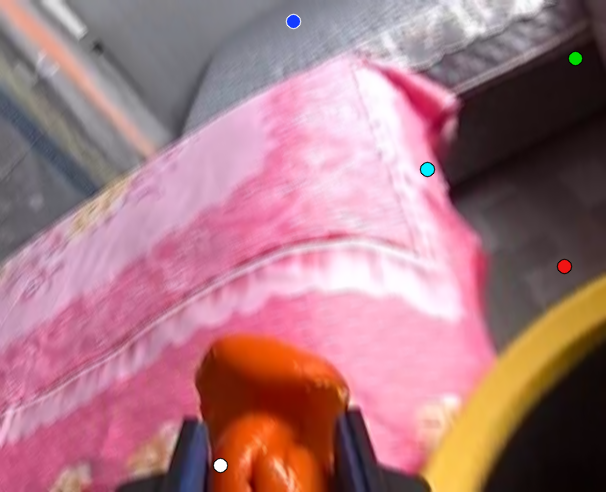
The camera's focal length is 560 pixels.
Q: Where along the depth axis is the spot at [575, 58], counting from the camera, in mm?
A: 1026mm
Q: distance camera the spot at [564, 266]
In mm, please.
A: 968mm
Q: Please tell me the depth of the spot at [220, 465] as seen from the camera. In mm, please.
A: 108mm
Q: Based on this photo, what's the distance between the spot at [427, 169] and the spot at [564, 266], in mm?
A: 530mm
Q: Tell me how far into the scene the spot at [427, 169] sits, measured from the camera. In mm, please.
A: 592mm
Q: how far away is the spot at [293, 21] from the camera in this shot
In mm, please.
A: 1557mm
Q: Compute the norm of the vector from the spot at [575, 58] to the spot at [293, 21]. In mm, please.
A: 836mm
